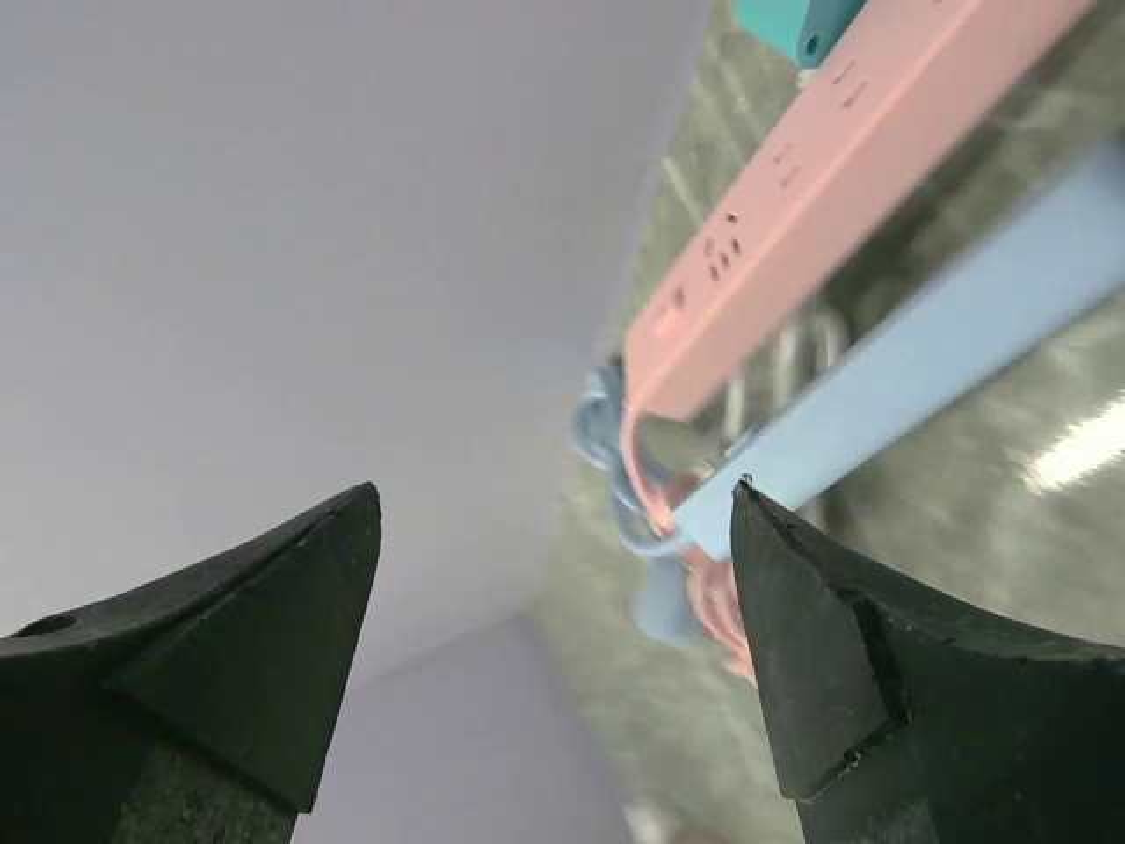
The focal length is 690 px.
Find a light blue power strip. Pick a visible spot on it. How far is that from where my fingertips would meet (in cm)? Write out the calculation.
Where the fingertips would meet: pixel (551, 504), depth ≈ 14.9 cm
Light blue power strip: pixel (1052, 262), depth ≈ 18.0 cm
Forward = object depth − fingertip depth = 18.0 − 14.9 = 3.1 cm
Right of the fingertips ≈ 13.0 cm
Down from the fingertips ≈ -5.9 cm
Straight-line distance = √(forward² + right² + down²) = √(3.1² + 13.0² + (-5.9)²) = 14.6 cm
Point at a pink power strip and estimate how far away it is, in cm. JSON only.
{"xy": [920, 69], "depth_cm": 16.7}
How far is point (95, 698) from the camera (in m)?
0.064
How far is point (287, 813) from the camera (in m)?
0.104
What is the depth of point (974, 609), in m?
0.083
